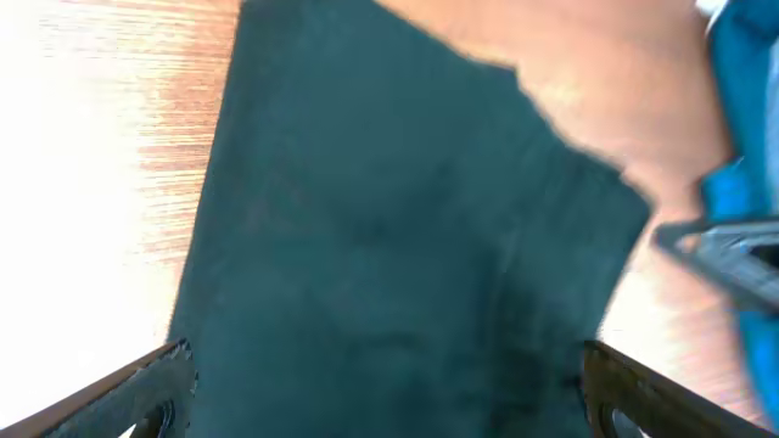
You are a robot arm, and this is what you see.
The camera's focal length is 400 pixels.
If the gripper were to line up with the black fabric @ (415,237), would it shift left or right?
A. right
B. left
A.
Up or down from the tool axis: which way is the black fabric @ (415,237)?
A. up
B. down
B.
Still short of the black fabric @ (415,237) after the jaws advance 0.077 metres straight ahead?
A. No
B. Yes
B.
